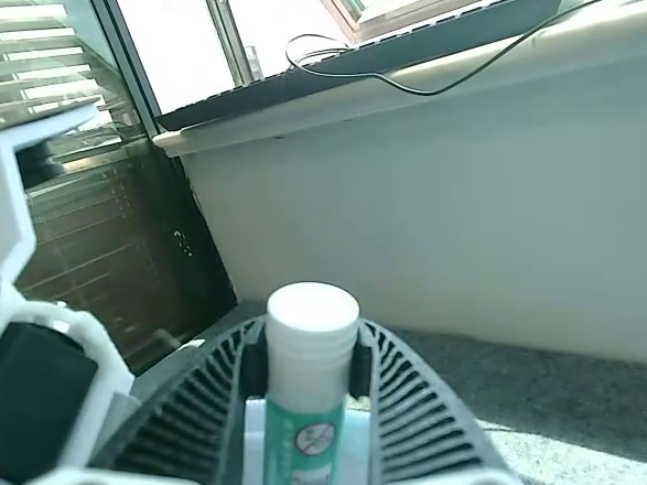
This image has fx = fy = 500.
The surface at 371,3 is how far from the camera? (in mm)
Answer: 875 millimetres
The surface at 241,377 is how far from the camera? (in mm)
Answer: 108 millimetres
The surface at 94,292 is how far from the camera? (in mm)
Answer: 641 millimetres
